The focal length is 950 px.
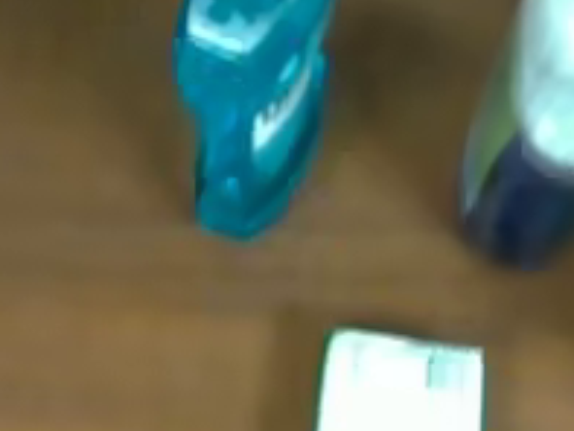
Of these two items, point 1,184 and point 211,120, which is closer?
point 211,120

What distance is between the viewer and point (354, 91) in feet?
1.33

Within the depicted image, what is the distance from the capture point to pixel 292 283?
0.37 m

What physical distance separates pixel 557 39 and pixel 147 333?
7.27 inches

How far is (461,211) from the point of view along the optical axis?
374 millimetres

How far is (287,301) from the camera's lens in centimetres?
36.7

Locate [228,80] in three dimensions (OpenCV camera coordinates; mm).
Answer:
(-17, -39, 271)

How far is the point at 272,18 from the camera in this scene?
25.7cm

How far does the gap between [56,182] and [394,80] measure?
0.15 m

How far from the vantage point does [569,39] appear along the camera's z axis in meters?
0.27

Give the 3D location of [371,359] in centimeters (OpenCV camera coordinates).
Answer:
(2.9, 4.9, 33.3)

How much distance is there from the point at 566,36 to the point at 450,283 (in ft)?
0.42

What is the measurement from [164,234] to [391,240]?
9.0 cm

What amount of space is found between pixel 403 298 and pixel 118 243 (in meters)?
0.11

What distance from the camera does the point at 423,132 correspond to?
0.40 m

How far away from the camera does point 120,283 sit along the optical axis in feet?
1.21

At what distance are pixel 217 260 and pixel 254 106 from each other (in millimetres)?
101

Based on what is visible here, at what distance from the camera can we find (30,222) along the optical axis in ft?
1.24

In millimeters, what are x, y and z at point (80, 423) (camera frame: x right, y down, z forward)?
(-75, 75, 347)
